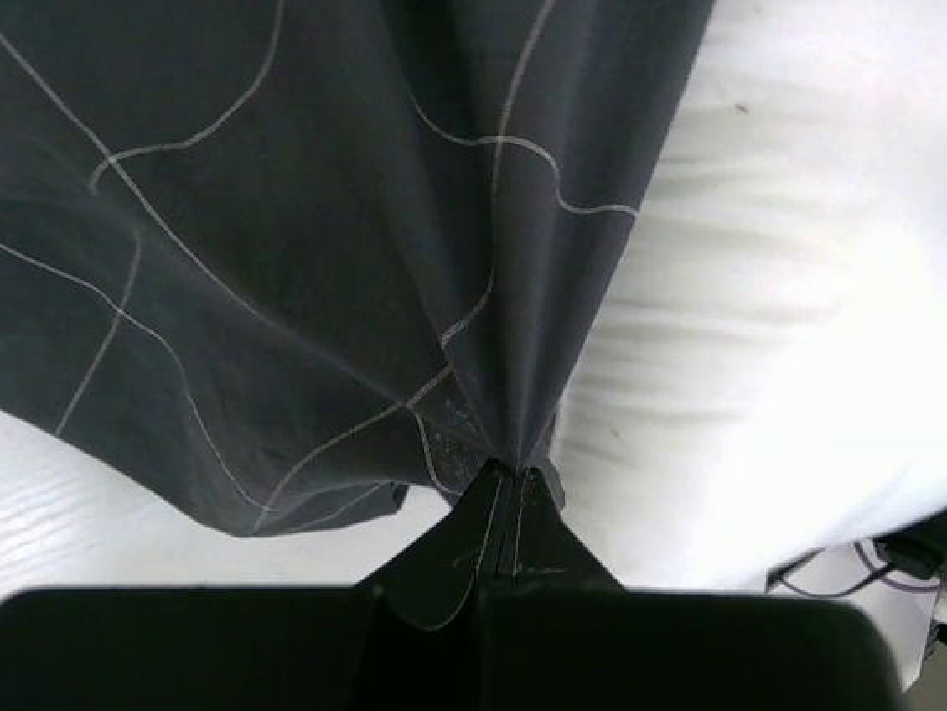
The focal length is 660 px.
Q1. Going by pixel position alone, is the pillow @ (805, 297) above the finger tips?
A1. Yes.

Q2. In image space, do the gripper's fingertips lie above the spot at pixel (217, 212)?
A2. No.

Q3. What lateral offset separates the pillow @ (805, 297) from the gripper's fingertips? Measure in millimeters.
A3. 95 millimeters to the right, roughly.

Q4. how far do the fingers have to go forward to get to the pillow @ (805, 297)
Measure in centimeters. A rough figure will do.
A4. I'd say 9 centimeters.

